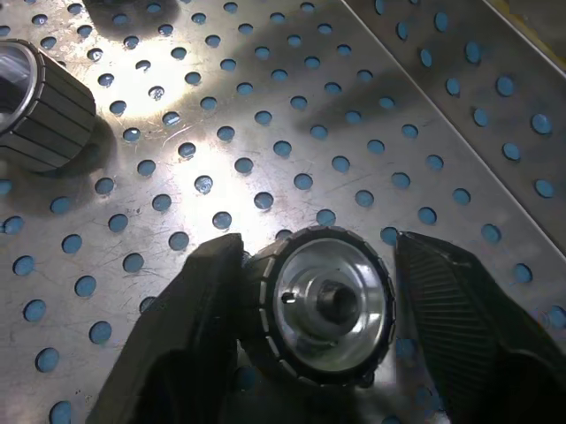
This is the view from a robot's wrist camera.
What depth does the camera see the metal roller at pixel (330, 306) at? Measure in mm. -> Approx. 79 millimetres
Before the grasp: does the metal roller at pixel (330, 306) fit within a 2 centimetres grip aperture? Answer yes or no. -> No
